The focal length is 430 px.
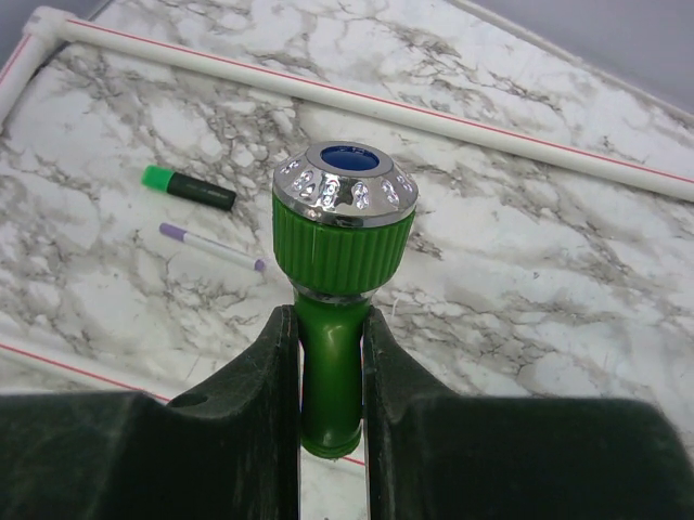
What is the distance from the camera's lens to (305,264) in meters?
0.109

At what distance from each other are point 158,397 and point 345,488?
0.642 feet

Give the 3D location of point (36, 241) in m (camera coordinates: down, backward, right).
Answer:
(-0.024, -0.465, -0.348)

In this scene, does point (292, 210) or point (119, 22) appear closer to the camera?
point (292, 210)

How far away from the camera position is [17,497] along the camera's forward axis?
30 millimetres

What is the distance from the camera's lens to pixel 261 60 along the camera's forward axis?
540mm

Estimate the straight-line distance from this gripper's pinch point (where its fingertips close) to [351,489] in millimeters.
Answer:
316

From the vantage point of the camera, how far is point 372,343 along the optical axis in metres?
0.107

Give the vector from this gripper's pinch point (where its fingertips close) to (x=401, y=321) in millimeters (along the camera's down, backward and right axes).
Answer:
(41, -296, 59)

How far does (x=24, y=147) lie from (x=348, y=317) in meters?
0.560

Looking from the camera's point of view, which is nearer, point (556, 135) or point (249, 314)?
point (249, 314)

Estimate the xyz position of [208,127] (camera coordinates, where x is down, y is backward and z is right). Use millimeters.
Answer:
(-164, -510, -171)

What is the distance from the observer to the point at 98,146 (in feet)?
1.641

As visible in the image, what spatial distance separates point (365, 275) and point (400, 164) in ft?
1.343

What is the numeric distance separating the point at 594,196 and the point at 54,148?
0.638m

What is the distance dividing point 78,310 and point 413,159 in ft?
1.325

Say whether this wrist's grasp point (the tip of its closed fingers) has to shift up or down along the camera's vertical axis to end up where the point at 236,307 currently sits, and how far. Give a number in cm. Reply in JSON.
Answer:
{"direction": "down", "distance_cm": 2.7}

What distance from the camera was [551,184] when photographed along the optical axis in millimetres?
494

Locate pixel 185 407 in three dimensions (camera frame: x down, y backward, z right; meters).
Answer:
(0.023, -0.067, -0.026)

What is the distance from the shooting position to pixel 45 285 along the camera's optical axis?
45.1cm

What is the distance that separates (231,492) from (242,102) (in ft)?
1.719

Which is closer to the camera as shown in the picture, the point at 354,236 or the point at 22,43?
the point at 354,236

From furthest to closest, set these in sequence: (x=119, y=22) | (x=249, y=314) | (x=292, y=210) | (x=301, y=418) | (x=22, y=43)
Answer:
1. (x=119, y=22)
2. (x=22, y=43)
3. (x=249, y=314)
4. (x=301, y=418)
5. (x=292, y=210)

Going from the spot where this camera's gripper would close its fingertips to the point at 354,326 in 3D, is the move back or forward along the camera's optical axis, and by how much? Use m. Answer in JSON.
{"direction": "back", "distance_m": 0.024}

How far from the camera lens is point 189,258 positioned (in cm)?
46.2

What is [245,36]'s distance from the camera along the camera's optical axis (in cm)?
55.0

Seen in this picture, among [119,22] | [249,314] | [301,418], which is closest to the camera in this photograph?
[301,418]
